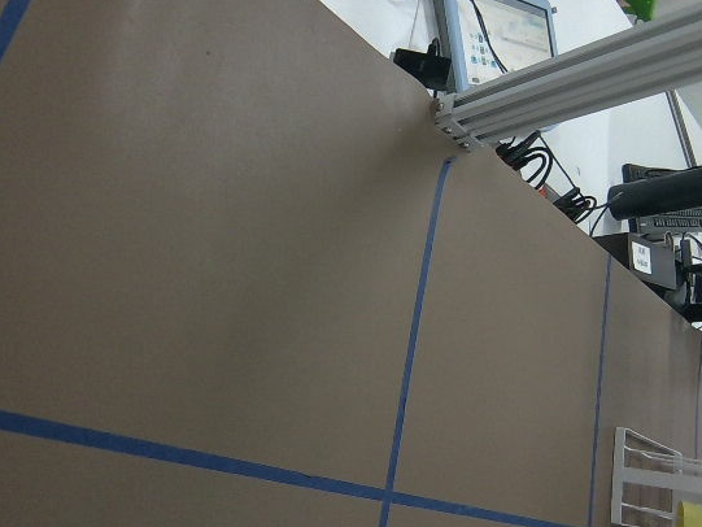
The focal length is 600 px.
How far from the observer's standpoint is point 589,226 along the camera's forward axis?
1102 millimetres

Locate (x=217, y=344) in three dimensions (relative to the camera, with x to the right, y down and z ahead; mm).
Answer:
(-96, 58, 438)

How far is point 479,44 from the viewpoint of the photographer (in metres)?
0.859

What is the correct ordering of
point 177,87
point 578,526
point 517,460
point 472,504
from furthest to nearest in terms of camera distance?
point 578,526, point 517,460, point 472,504, point 177,87

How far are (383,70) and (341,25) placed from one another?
60 mm

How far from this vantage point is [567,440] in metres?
0.761

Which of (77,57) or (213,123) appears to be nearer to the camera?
(77,57)

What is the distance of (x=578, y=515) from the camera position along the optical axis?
0.758 meters

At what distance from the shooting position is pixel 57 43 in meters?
0.385

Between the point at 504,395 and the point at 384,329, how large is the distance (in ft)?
0.672

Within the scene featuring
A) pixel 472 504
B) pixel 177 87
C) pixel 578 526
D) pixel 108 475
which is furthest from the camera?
pixel 578 526

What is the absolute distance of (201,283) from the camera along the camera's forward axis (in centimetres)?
43.4

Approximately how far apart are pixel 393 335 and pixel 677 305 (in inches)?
37.20

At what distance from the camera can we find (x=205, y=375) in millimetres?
429

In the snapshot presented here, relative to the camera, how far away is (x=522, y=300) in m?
0.724

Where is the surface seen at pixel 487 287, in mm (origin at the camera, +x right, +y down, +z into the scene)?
(154, 27, 675)

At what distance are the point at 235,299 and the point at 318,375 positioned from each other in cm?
10.0

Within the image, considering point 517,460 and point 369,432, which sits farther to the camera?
point 517,460

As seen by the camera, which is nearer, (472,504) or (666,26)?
(666,26)

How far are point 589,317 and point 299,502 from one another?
1.771 feet

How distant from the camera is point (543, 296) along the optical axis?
2.491ft

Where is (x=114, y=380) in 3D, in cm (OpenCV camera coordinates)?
(-14.9, 7.4, 38.6)
